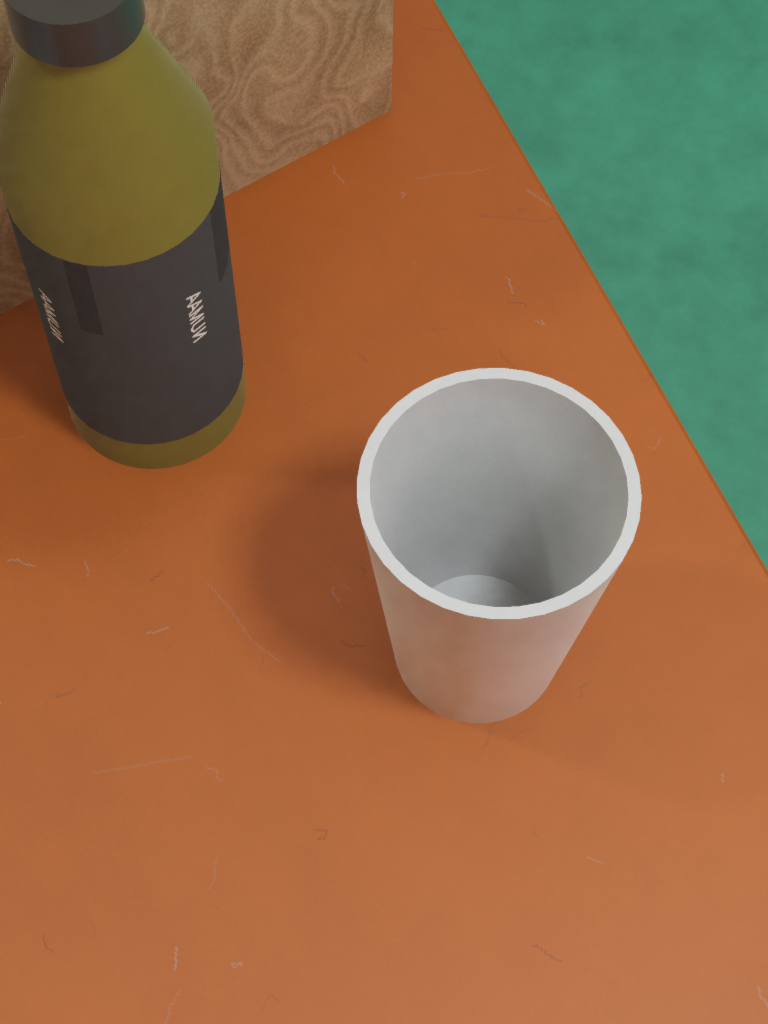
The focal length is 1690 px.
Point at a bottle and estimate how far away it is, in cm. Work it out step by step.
Location: (122, 229)
Edge pixels: (17, 242), (225, 217)
Apparent size = √((225 − 17)² + (242 − 217)²) = 209 px
True size ≈ 5.3 cm
Depth = focal length × true size / apparent size = 1690 × 5.3 / 209 = 42.9 cm
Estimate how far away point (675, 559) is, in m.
0.493
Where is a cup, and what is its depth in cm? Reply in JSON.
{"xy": [493, 533], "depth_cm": 46.6}
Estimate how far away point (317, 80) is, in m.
0.532
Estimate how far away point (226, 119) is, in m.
0.520
